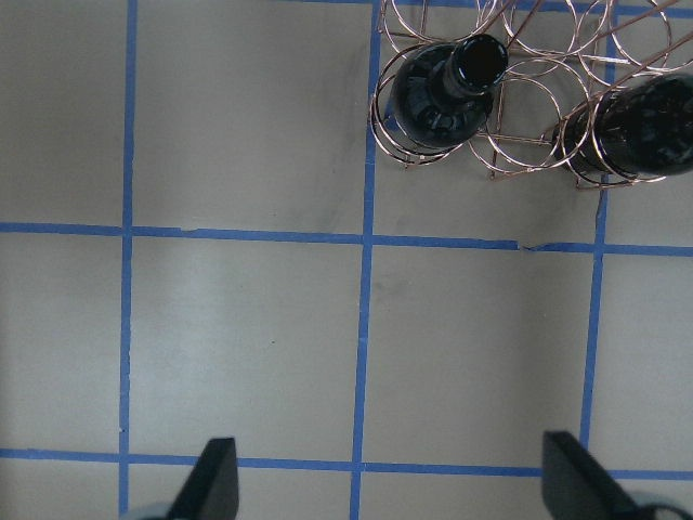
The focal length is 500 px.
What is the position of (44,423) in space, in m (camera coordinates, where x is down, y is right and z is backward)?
(0.174, -0.323, -0.521)

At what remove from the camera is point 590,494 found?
4.54 inches

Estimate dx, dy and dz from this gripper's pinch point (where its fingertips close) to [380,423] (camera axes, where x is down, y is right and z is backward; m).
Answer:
(0.114, 0.018, -0.365)

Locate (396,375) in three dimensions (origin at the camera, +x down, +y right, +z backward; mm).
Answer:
(124, 46, -521)

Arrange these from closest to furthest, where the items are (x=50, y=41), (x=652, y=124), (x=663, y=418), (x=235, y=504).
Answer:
(x=235, y=504), (x=652, y=124), (x=50, y=41), (x=663, y=418)

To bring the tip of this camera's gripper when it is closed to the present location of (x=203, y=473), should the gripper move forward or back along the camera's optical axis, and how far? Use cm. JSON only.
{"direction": "back", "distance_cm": 3.8}

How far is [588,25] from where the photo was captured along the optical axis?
499mm

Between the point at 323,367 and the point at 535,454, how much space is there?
9.56 inches

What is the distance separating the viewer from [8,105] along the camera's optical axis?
0.499 metres

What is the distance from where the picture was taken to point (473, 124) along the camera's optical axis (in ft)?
1.128

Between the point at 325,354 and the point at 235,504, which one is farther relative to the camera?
the point at 325,354

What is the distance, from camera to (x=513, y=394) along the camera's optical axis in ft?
1.718

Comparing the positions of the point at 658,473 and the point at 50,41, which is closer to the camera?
the point at 50,41

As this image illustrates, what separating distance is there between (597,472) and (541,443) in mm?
456

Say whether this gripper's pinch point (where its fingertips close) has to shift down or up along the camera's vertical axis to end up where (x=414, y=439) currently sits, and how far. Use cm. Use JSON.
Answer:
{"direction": "down", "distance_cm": 13.2}

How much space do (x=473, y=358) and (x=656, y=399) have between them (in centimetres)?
20.0

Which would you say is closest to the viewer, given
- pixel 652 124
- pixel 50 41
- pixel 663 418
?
pixel 652 124

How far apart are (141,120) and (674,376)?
0.609 metres

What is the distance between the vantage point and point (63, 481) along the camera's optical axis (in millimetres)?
526

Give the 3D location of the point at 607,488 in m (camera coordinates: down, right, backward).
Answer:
(0.052, 0.058, -0.113)

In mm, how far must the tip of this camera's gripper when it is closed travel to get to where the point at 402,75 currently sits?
270

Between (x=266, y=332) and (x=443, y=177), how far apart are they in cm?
24.0

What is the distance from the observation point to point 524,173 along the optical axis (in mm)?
507

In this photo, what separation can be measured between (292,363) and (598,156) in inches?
13.53

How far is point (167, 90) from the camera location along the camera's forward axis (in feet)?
1.638

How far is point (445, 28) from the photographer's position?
0.497 meters

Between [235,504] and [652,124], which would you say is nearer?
[235,504]
